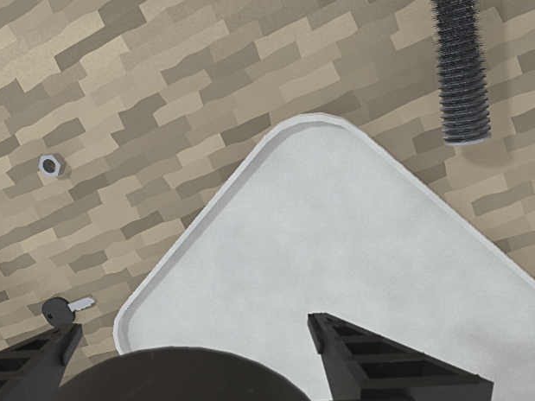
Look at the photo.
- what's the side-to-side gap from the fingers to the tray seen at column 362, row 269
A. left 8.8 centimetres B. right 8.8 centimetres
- B
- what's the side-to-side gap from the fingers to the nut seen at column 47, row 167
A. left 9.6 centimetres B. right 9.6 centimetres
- A
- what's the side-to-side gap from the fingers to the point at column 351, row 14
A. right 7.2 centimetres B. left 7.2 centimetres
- A
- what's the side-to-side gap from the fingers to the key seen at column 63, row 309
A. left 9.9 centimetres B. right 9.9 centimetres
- A
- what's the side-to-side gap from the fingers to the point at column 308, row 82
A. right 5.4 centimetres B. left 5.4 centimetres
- A
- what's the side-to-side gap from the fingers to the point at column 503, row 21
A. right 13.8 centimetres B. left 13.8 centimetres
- A
